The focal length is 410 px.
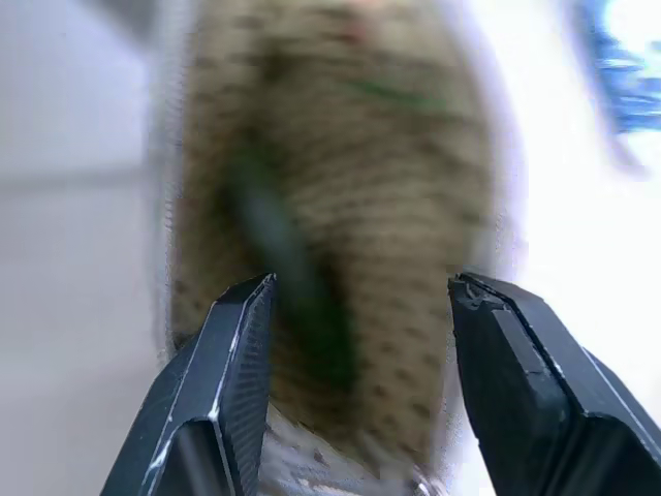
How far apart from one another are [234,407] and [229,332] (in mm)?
13

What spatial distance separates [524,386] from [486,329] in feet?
0.04

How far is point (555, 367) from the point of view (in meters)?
0.06

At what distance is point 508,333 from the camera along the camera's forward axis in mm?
67

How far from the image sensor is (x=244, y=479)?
0.07 meters

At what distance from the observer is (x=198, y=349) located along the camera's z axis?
67 millimetres

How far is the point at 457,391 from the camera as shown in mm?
87

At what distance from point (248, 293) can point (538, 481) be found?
0.194 feet

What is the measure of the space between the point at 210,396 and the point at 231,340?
11 millimetres

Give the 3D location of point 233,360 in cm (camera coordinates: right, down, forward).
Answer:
(-1.4, 1.8, 6.5)

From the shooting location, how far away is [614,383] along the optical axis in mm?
60

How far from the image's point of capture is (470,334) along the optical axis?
0.08m

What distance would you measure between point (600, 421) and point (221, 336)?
57mm

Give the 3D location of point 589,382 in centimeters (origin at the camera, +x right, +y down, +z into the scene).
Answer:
(3.9, 2.0, 5.9)

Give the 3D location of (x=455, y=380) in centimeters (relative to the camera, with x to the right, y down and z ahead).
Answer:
(2.8, 2.8, 8.5)

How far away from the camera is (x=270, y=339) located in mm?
86

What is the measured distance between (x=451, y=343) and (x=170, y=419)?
0.185 feet

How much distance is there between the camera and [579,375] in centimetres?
6.0
